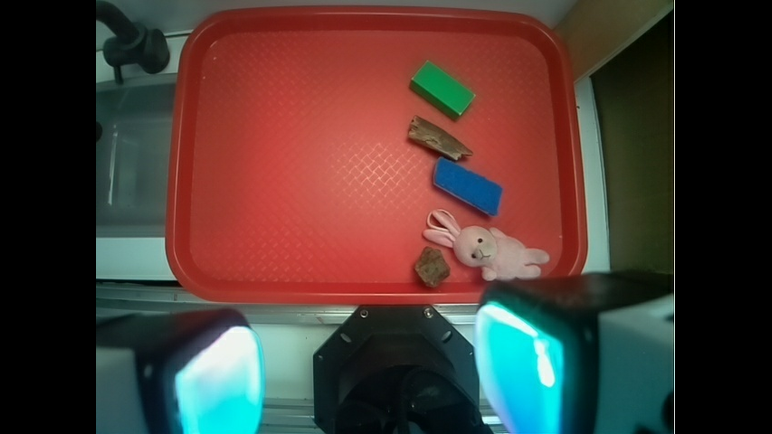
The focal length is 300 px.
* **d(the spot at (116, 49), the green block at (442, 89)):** 34.0 cm
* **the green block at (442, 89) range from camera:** 29.2 cm
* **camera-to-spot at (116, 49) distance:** 27.4 cm
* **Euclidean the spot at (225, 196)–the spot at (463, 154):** 23.7 cm
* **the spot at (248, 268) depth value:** 28.4 cm
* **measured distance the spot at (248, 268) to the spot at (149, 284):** 11.5 cm
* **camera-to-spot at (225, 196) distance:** 29.1 cm
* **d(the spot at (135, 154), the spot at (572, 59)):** 47.3 cm
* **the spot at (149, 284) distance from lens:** 29.7 cm
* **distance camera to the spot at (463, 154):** 28.7 cm
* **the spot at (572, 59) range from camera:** 28.6 cm
